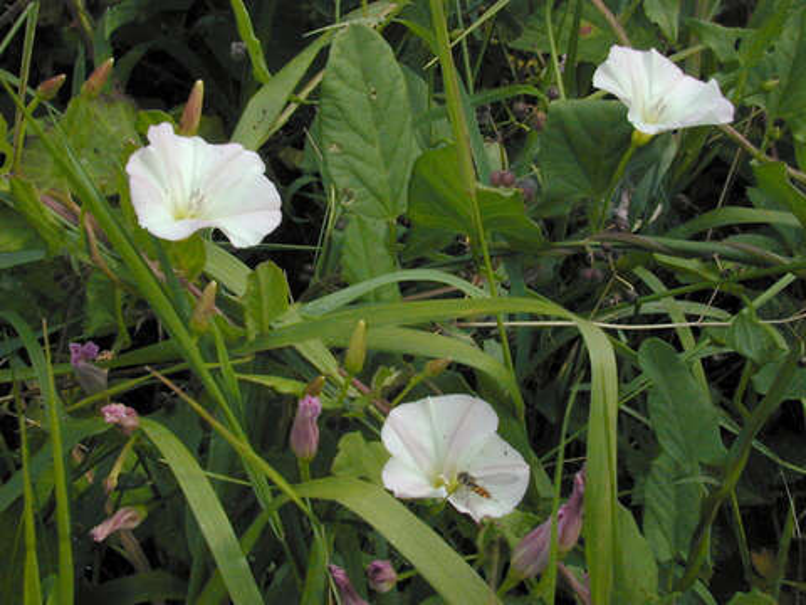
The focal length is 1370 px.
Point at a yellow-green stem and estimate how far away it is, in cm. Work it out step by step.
Location: (612, 187)
Edge pixels: (593, 232), (637, 131)
Size in pixels = sqrt((637 - 593)^2 + (232 - 131)^2) = 110 px
True size ≈ 2.3 cm
Depth = focal length * true size / size in pixels = 1370 * 2.3 / 110 = 28.6 cm
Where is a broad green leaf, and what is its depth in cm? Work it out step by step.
Location: (366, 125)
Edge pixels: (356, 26), (376, 217)
Size in pixels = sqrt((376 - 356)^2 + (217 - 26)^2) = 192 px
True size ≈ 3.6 cm
Depth = focal length * true size / size in pixels = 1370 * 3.6 / 192 = 25.7 cm
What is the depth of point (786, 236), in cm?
29.5
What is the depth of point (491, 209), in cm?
25.1
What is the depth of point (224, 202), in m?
0.235
